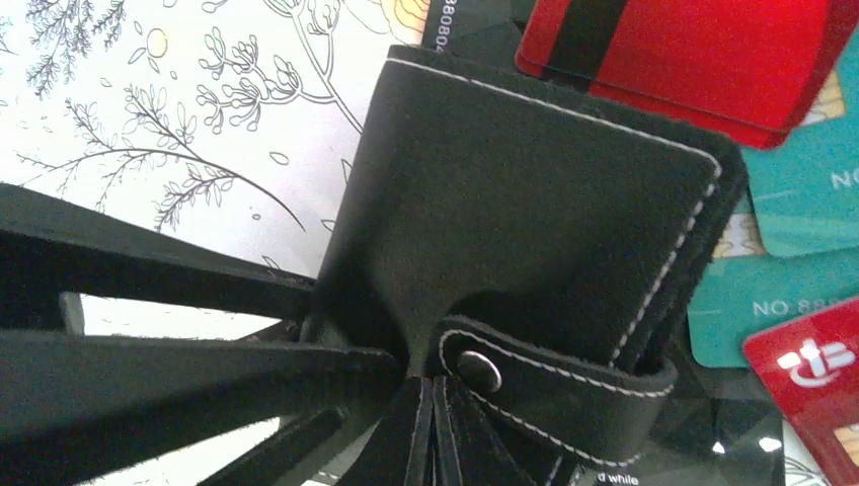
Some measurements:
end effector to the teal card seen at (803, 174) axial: 7 millimeters
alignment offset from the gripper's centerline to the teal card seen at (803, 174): Right 66 millimeters, up 50 millimeters
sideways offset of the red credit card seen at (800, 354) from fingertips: Right 69 millimeters
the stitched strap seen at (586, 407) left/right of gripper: Right
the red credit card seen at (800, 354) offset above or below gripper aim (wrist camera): Up 17 millimeters
